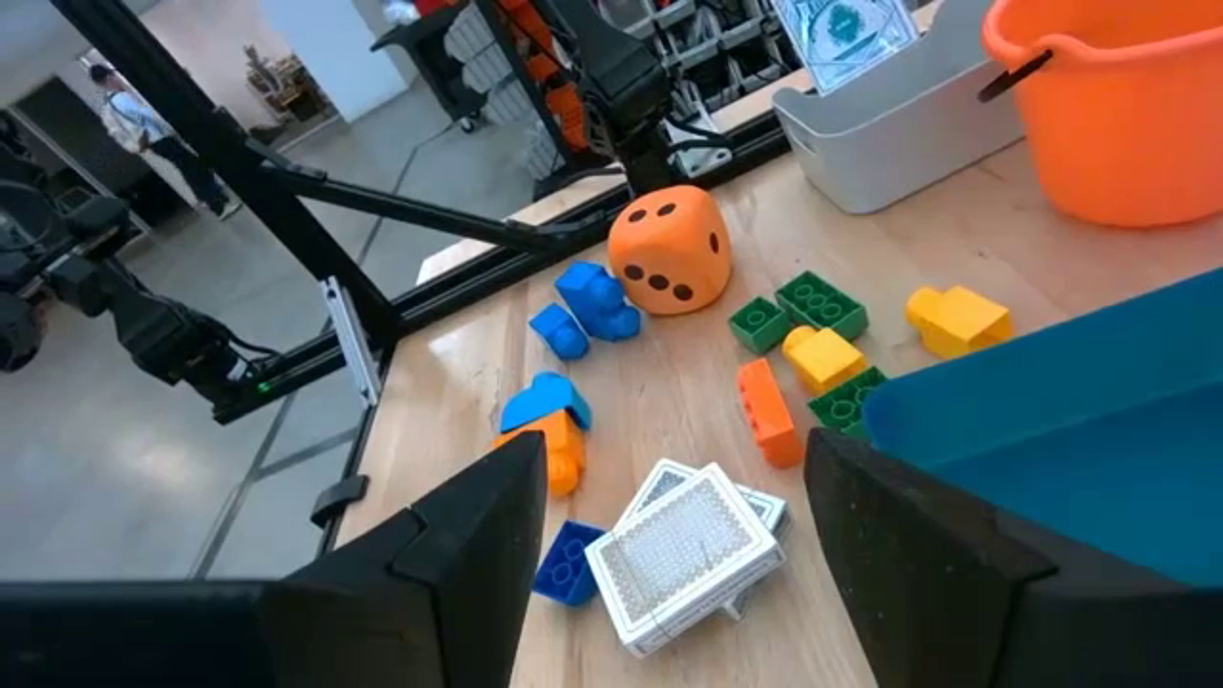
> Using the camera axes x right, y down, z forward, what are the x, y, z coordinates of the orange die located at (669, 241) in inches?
1.7, -3.3, 19.0
